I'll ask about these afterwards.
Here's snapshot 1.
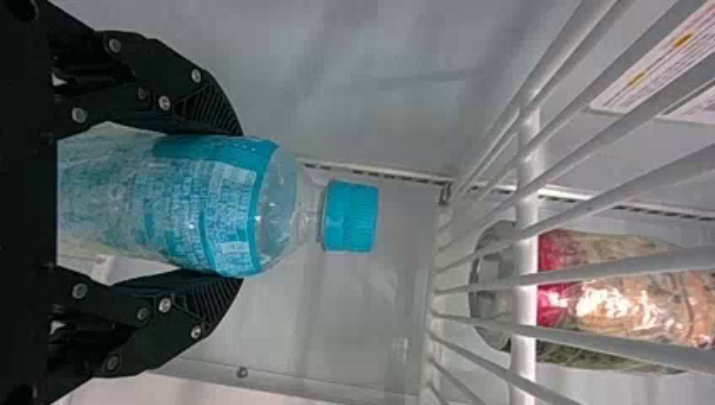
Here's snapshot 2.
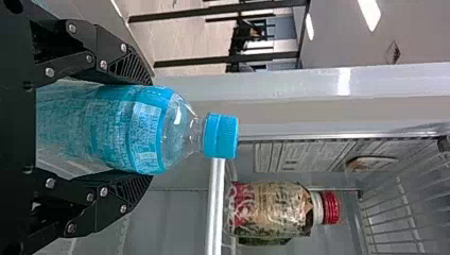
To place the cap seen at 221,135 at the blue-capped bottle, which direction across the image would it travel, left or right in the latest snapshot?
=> left
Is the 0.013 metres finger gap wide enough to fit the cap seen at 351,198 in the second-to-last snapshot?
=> no
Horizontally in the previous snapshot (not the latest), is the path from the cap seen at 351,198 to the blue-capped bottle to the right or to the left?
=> left
